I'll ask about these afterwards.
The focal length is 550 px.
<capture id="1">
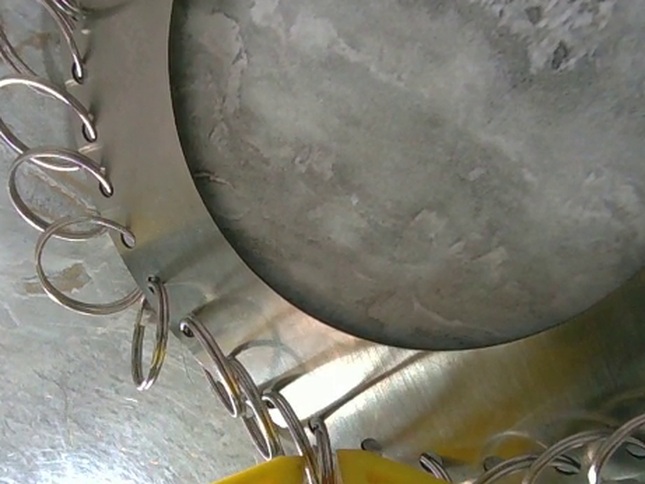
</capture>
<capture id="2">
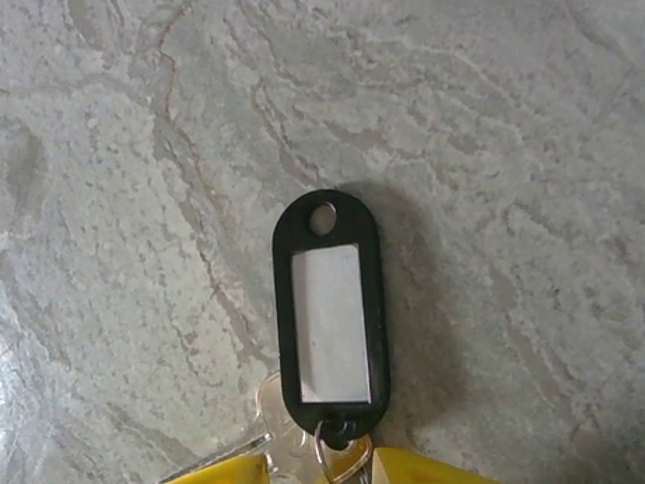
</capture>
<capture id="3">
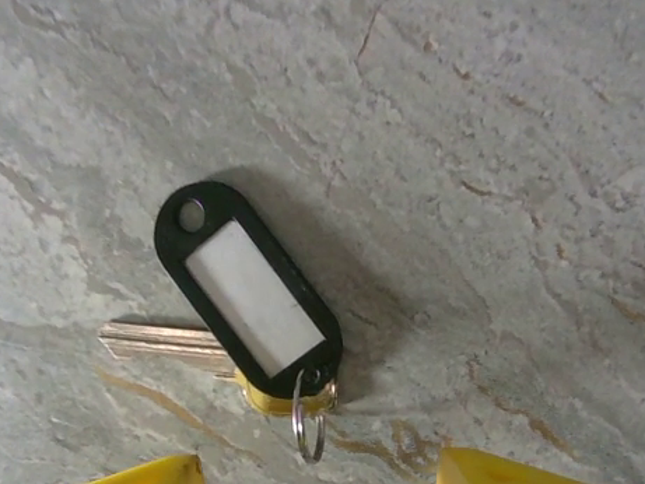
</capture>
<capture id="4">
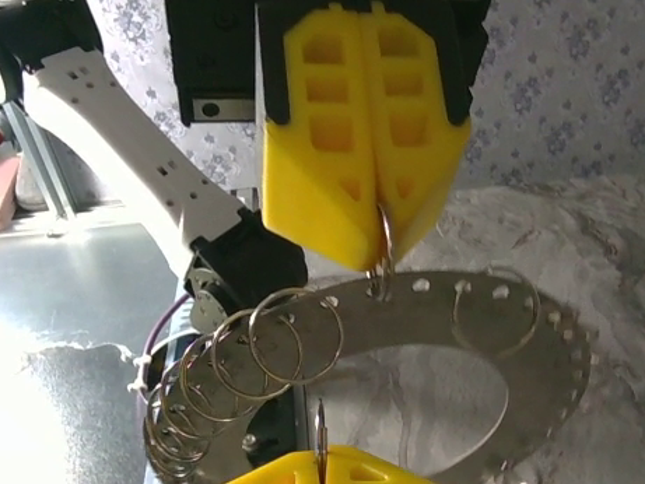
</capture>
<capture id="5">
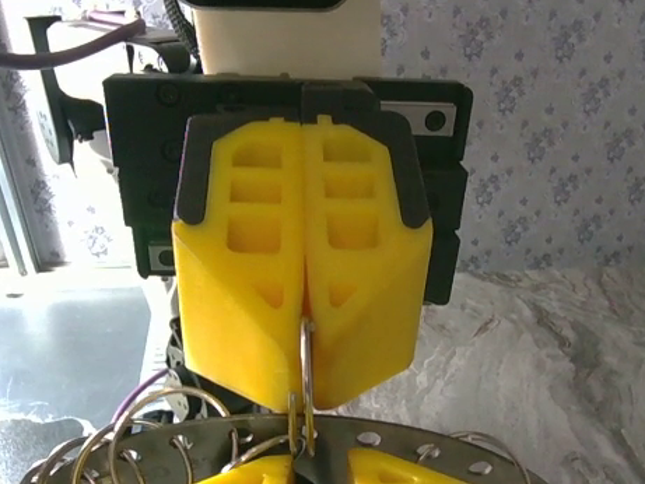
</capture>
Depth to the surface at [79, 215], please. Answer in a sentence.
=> Measured from the camera, the surface at [79, 215] is 69.0 cm away.
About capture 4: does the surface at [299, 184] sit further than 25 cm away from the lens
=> Nope
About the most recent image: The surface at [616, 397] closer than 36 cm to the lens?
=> Nope
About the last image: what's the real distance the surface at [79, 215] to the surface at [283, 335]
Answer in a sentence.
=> distance from the surface at [79, 215] to the surface at [283, 335] is roughly 67.4 cm
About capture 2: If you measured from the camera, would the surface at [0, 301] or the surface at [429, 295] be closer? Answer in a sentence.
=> Of the surface at [0, 301] and the surface at [429, 295], nearest the camera position is the surface at [429, 295].
